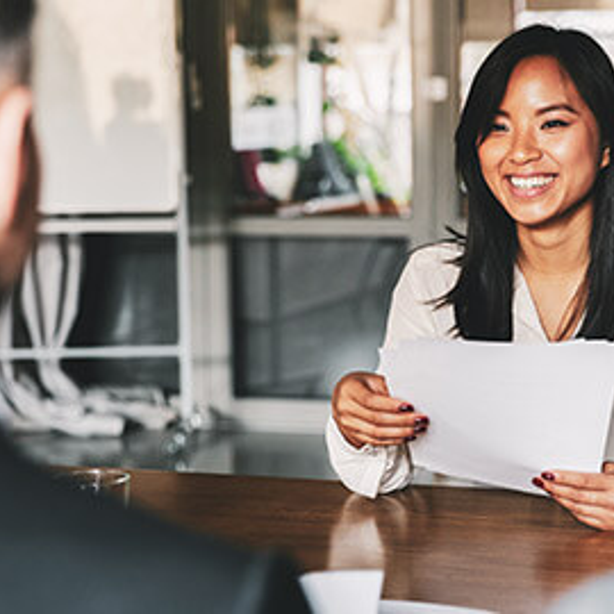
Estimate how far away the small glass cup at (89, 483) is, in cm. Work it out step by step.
Endpoints: (56, 468), (130, 491)
True size ~ 8.2 cm
Apparent size = sqrt((130 - 56)**2 + (491 - 468)**2) = 77 px
Focal length ~ 1240 px
Depth = focal length * true size / apparent size = 1240 * 8.2 / 77 = 132.1 cm
